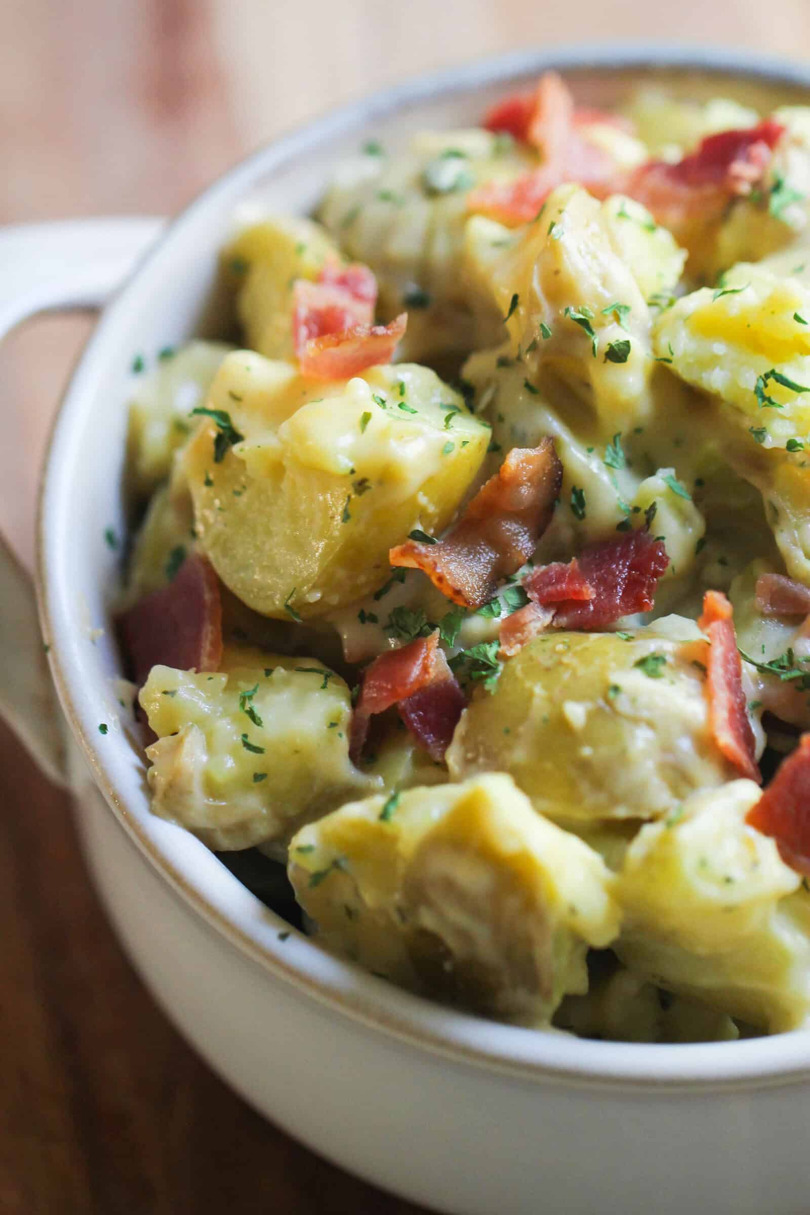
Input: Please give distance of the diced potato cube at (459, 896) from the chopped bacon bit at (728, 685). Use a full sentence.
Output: The diced potato cube at (459, 896) and the chopped bacon bit at (728, 685) sit about 3.9 cm from each other.
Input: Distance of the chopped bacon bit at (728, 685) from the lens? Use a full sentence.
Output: Looking through the camera, the chopped bacon bit at (728, 685) is about 21.8 cm away.
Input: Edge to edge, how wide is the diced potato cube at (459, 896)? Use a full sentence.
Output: The diced potato cube at (459, 896) measures 2.4 cm across.
